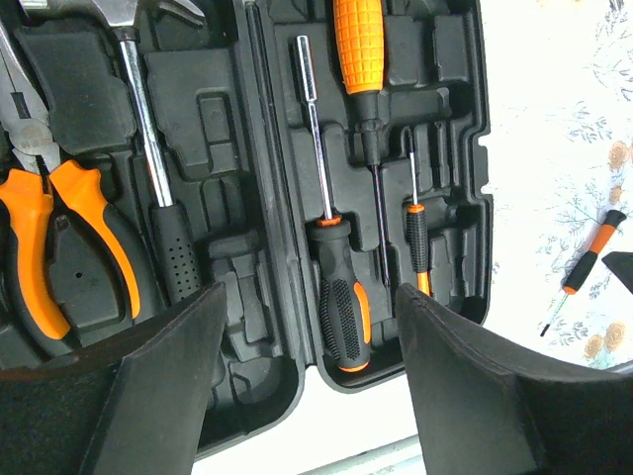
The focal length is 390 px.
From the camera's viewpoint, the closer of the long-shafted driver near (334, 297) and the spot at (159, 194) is the spot at (159, 194).
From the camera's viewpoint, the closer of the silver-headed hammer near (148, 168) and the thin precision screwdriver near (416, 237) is the silver-headed hammer.
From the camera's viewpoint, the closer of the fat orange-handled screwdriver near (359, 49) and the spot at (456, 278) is the fat orange-handled screwdriver near (359, 49).
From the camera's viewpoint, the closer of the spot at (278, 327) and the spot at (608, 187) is the spot at (278, 327).
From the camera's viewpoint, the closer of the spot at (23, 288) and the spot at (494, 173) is the spot at (23, 288).
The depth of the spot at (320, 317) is 9.2 inches.
